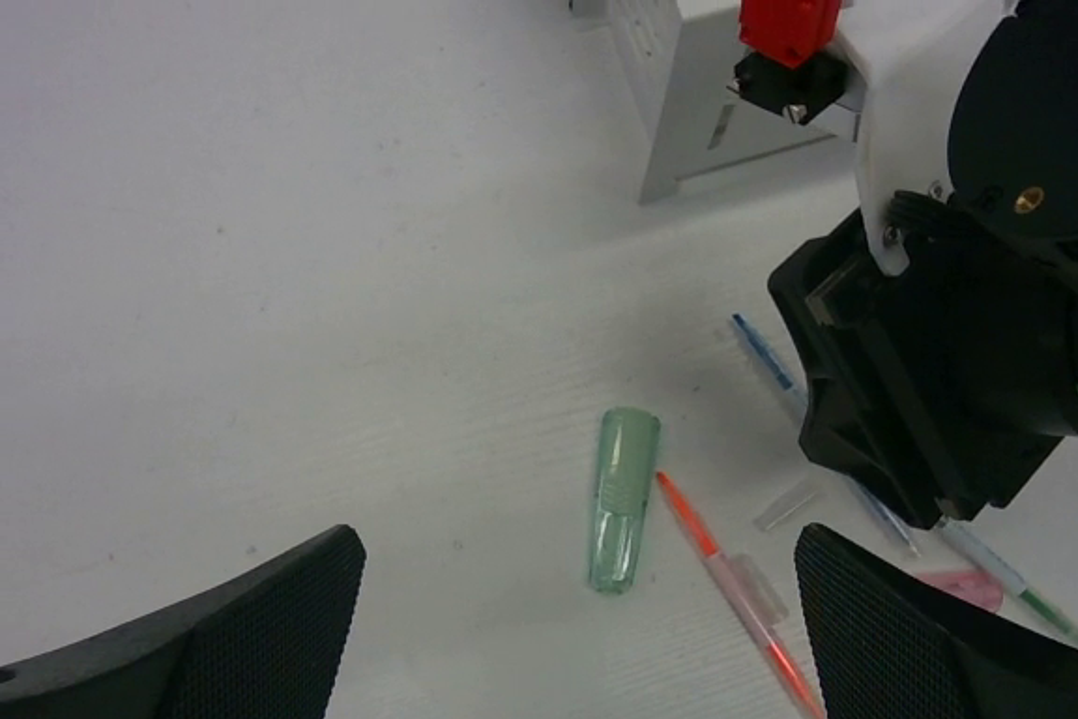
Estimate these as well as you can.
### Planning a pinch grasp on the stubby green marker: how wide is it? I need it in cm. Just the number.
2.4

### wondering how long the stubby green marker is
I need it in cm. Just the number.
8.4

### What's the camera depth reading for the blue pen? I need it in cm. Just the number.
35.6

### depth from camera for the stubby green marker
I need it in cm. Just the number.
33.1

